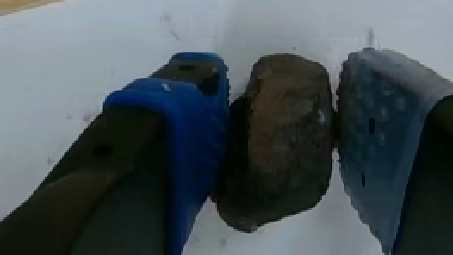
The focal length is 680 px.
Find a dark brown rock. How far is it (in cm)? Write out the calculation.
Position in the image: (276, 173)
Edge pixels: (229, 135), (330, 155)
Size in the image = sqrt((330 - 229)**2 + (155 - 135)**2) = 103 px
Physical size ~ 2.1 cm
Distance from the camera = focal length * physical size / size in the image = 680 * 2.1 / 103 = 13.9 cm
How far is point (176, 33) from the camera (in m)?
0.122
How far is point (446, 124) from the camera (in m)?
0.107
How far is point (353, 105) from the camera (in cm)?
13.3
